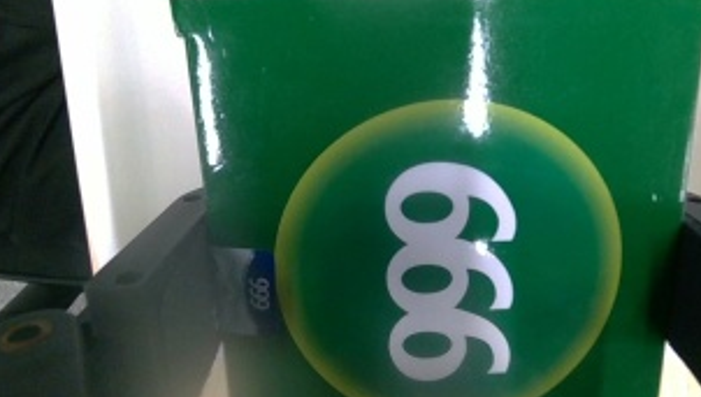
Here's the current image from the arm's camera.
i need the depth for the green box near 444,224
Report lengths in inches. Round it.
3 inches
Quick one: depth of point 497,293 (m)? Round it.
0.08 meters
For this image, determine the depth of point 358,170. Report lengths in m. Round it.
0.07 meters
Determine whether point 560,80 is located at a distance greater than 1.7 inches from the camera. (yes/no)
yes
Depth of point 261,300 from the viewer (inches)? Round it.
3 inches
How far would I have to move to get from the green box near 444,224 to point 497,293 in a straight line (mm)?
14 millimeters
